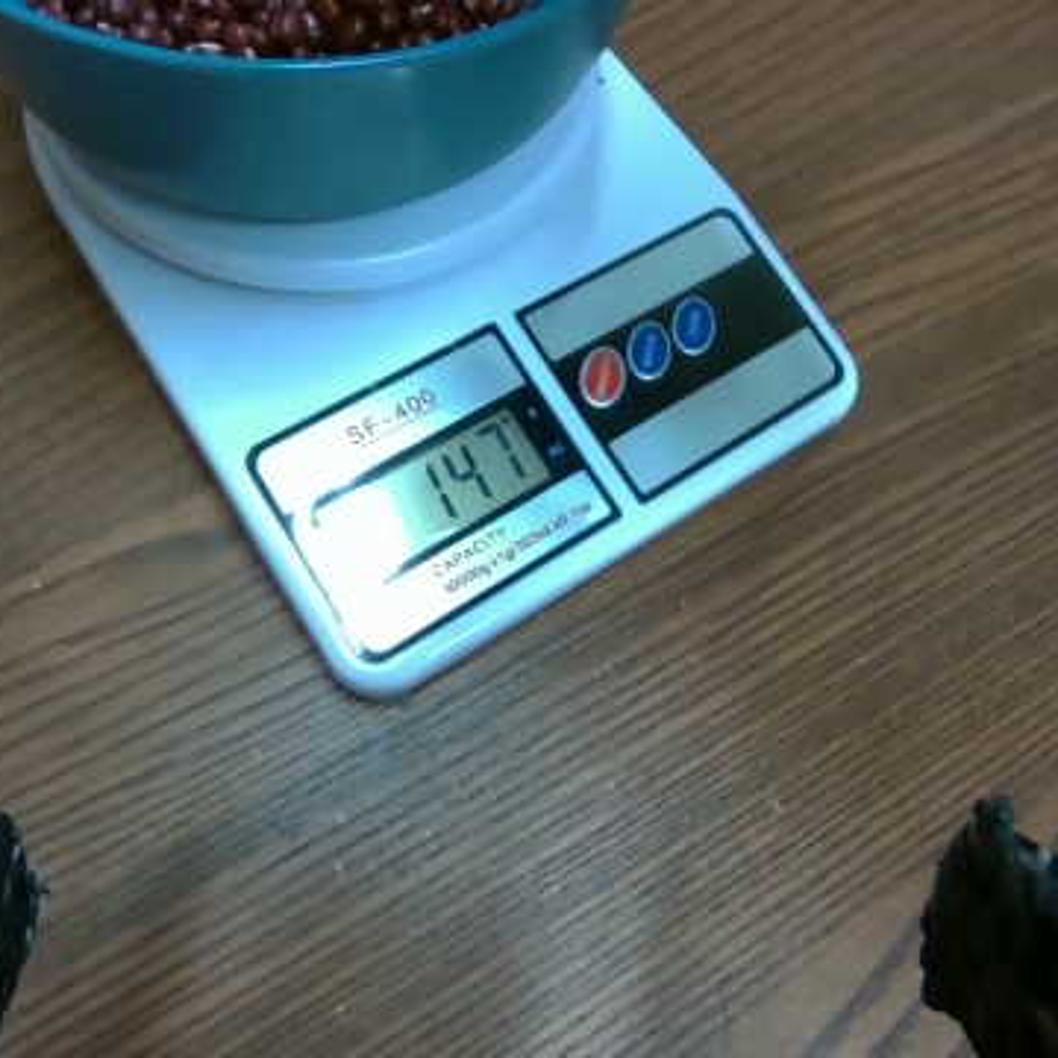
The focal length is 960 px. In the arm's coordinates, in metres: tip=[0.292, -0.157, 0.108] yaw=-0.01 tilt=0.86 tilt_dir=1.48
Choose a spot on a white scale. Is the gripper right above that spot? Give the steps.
White scale: at (486, 371)
Going straight down, the gripper lands at: (443, 901)
Error right in the image ≈ 0.006 m
Error up in the image ≈ 0.117 m
Image right, in the arm's axes = (cos(yaw), sin(yaw)) = (cos(-0.01), sin(-0.01)) = (1.000, -0.010)
Image up, in the arm's axes = (-sin(yaw), cos(yaw)) = (0.010, 1.000)
Move = error right × image right + error up × image up = 0.006 × (1.000, -0.010) + 0.117 × (0.010, 1.000) = (0.007, 0.117) m
Goal = tip + move = (0.292, -0.157) + (0.007, 0.117) = (0.299, -0.040) m
Length of the move = √(0.007² + 0.117²) = 0.117 m
Lined up (within 0.02 m)? 0.117 ≥ 0.02, so no
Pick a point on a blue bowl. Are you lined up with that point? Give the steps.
Blue bowl: at (245, 136)
Going straight down, the gripper lands at: (443, 901)
Error right in the image ≈ -0.041 m
Error up in the image ≈ 0.122 m
Image right, in the arm's axes = (cos(yaw), sin(yaw)) = (cos(-0.01), sin(-0.01)) = (1.000, -0.010)
Image up, in the arm's axes = (-sin(yaw), cos(yaw)) = (0.010, 1.000)
Move = error right × image right + error up × image up = -0.041 × (1.000, -0.010) + 0.122 × (0.010, 1.000) = (-0.040, 0.122) m
Goal = tip + move = (0.292, -0.157) + (-0.040, 0.122) = (0.252, -0.035) m
Length of the move = √((-0.040)² + 0.122²) = 0.128 m
Lined up (within 0.02 m)? 0.128 ≥ 0.02, so no
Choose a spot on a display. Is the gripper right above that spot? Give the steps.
Display: at (401, 512)
Going straight down, the gripper lands at: (443, 901)
Error right in the image ≈ -0.013 m
Error up in the image ≈ 0.081 m
Image right, in the arm's axes = (cos(yaw), sin(yaw)) = (cos(-0.01), sin(-0.01)) = (1.000, -0.010)
Image up, in the arm's axes = (-sin(yaw), cos(yaw)) = (0.010, 1.000)
Move = error right × image right + error up × image up = -0.013 × (1.000, -0.010) + 0.081 × (0.010, 1.000) = (-0.012, 0.081) m
Goal = tip + move = (0.292, -0.157) + (-0.012, 0.081) = (0.280, -0.076) m
Length of the move = √((-0.012)² + 0.081²) = 0.082 m
Lined up (within 0.02 m)? 0.082 ≥ 0.02, so no
